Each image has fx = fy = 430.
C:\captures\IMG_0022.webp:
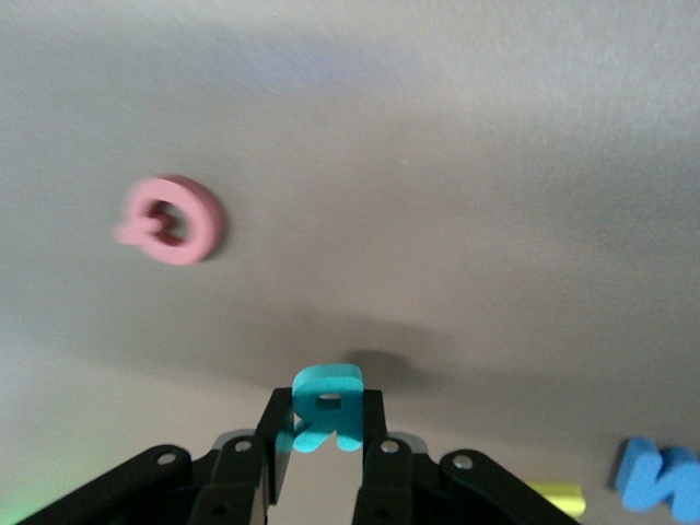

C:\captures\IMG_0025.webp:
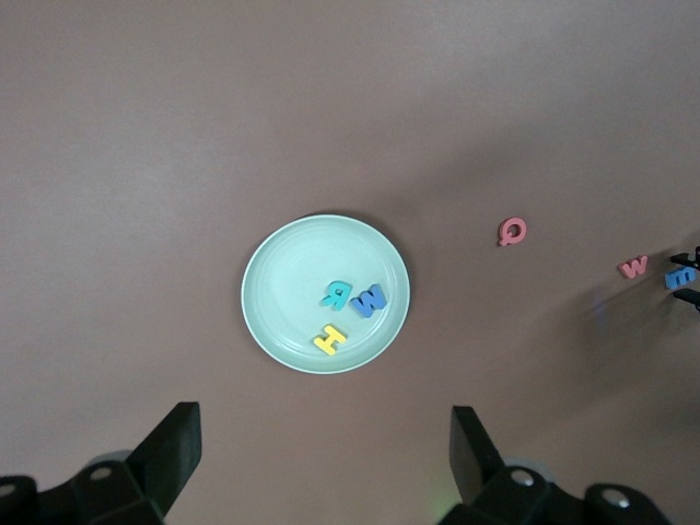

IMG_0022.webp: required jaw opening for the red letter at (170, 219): 0.03m.
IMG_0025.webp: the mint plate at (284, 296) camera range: 0.52m.
